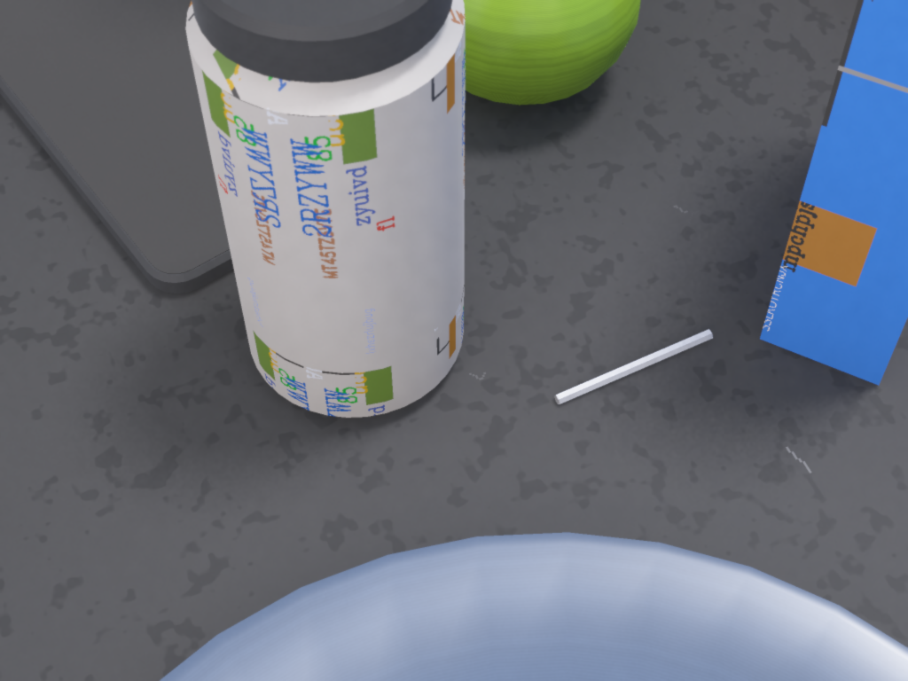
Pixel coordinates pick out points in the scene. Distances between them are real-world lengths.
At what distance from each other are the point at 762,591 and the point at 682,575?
0.019m

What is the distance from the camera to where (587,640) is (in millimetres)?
339

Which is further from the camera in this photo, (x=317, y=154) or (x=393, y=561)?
(x=393, y=561)

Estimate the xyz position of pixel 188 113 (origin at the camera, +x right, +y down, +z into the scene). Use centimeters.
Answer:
(-8.3, -7.1, 44.7)

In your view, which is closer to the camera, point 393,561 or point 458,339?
point 393,561

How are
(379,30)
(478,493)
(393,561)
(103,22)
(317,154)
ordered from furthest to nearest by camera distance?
(103,22), (478,493), (393,561), (317,154), (379,30)

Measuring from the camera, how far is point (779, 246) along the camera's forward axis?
42.6 cm

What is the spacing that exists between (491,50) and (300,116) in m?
0.139

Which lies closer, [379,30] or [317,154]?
[379,30]

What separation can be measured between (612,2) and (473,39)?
0.042 m

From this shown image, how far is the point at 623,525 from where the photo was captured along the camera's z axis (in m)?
0.372

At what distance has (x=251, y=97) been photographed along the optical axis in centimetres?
29.4

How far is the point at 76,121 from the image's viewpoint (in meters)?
0.446

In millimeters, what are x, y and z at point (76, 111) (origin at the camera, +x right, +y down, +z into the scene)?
(-118, -72, 448)

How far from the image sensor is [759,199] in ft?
1.434

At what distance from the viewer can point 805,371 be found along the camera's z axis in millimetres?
400

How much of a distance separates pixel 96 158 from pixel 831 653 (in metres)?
0.256

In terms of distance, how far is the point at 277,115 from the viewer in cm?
29.4

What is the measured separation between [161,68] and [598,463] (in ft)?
0.636

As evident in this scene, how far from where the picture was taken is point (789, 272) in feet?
1.244

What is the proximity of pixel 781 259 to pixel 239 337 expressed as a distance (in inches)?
6.29

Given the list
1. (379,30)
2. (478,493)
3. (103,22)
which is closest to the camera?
(379,30)

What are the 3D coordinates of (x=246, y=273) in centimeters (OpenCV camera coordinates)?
(-5.1, -1.6, 35.2)
